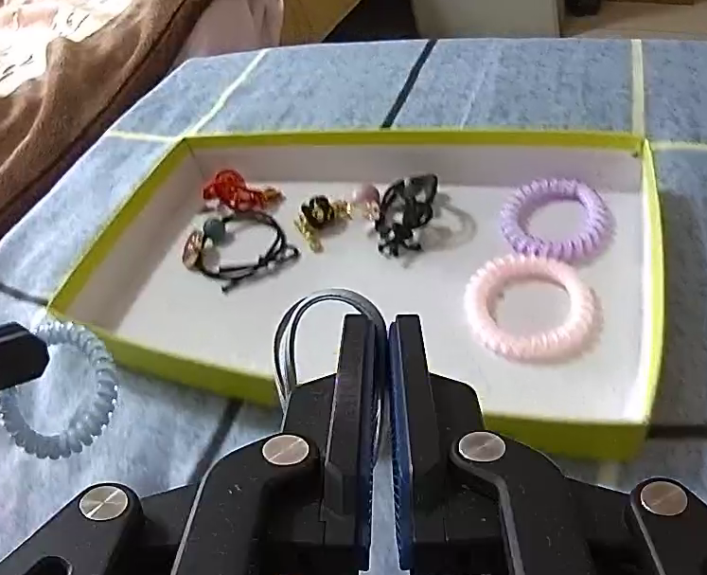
The spot at pixel column 102, row 520 is at a depth of 6.8 cm.
Of the spot at pixel column 581, row 57 and the spot at pixel column 257, row 339, the one sitting further away is the spot at pixel column 581, row 57.
The spot at pixel column 173, row 344 sits 28.2 cm from the camera.
